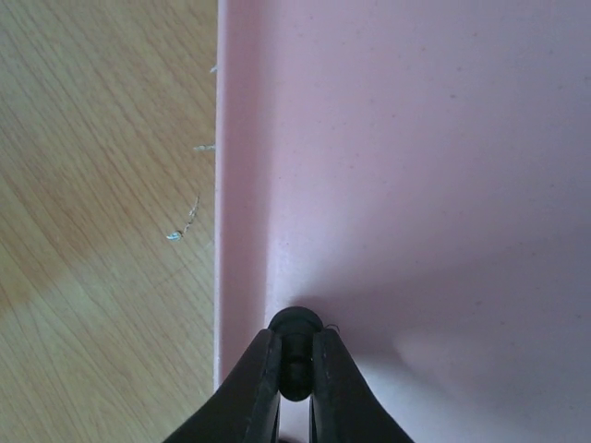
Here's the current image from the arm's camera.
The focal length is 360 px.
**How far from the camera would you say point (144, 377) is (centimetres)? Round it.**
14 cm.

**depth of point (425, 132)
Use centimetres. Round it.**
8 cm.

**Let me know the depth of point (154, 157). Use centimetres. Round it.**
11 cm.

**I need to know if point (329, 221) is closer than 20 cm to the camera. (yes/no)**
Yes.

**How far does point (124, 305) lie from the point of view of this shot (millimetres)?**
132 mm.

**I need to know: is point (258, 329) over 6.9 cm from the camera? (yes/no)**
Yes.

